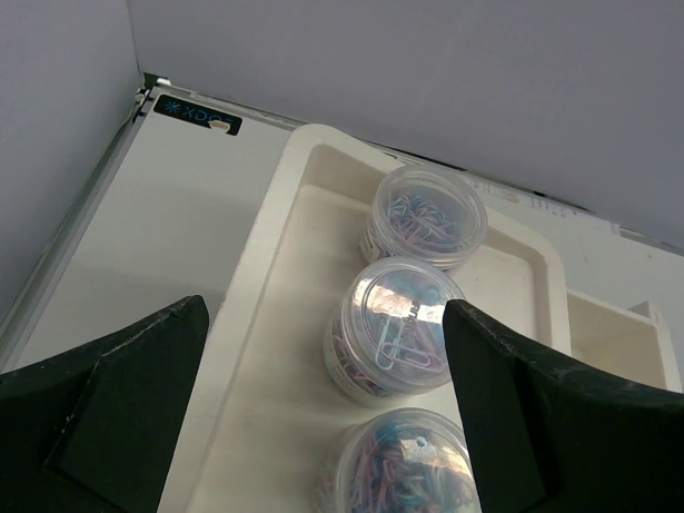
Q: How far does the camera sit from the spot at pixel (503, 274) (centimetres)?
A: The spot at pixel (503, 274) sits about 28.1 cm away.
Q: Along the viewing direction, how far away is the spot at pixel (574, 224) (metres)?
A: I'd say 0.684 m.
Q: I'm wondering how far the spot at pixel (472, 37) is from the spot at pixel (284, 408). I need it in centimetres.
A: The distance is about 47.7 cm.
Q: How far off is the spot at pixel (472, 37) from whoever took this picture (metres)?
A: I'd estimate 0.505 m.
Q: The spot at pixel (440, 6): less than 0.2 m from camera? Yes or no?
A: No.
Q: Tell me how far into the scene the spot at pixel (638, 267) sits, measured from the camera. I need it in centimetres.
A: I'd say 67.5 cm.
